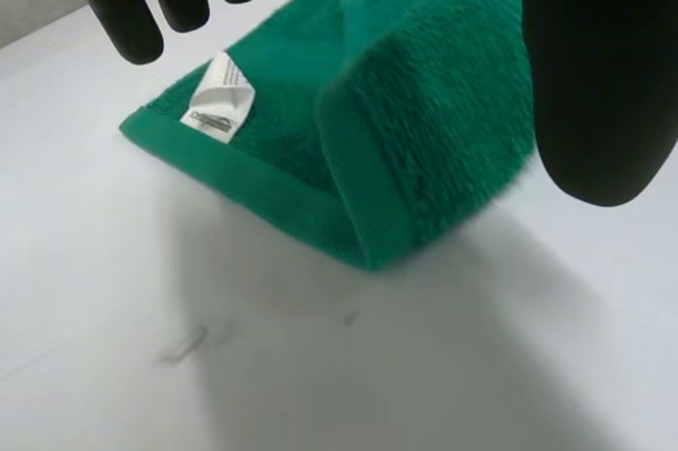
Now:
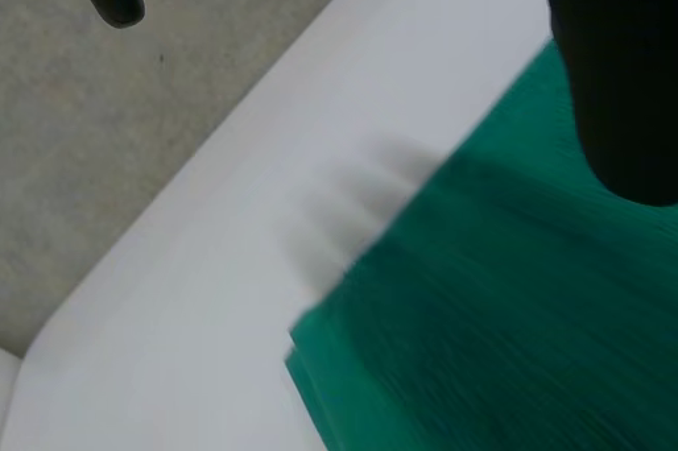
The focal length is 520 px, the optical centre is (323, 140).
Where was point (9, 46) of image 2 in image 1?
out of view
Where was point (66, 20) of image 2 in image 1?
out of view
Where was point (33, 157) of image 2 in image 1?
out of view
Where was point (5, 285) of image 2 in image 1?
out of view
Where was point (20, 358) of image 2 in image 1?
out of view
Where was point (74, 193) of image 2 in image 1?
out of view
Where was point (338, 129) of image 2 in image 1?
out of view
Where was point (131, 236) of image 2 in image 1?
[71, 19]
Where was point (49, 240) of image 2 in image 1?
out of view
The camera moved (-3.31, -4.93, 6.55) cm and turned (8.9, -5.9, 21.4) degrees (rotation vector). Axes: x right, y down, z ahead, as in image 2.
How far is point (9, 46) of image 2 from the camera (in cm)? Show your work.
Same point in image 1: out of view, so can't triangulate
Estimated depth ≈ 52.1 cm
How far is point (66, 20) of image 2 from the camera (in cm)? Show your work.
Same point in image 1: out of view, so can't triangulate
Estimated depth ≈ 53.5 cm
